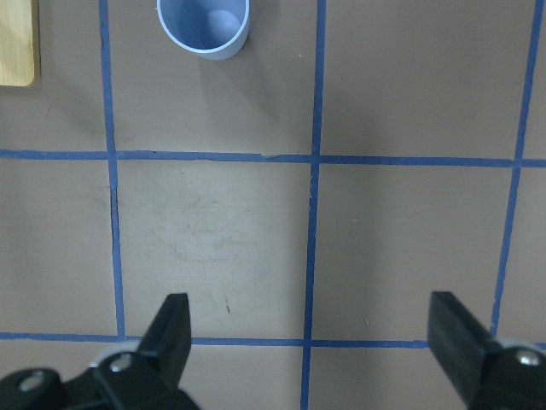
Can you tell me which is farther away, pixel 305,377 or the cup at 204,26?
pixel 305,377
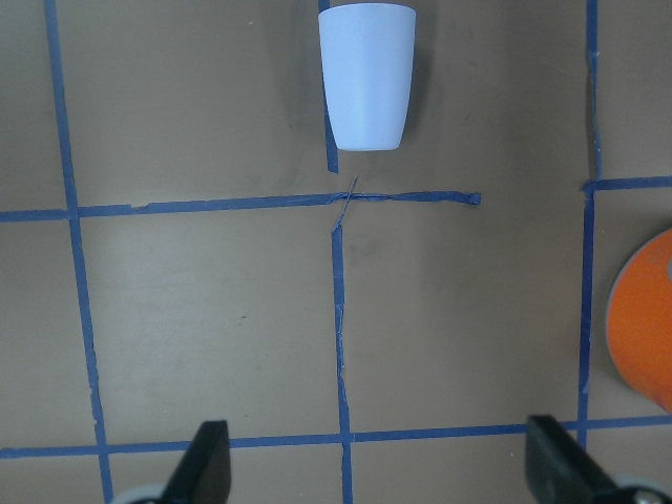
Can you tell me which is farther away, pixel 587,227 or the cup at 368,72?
pixel 587,227
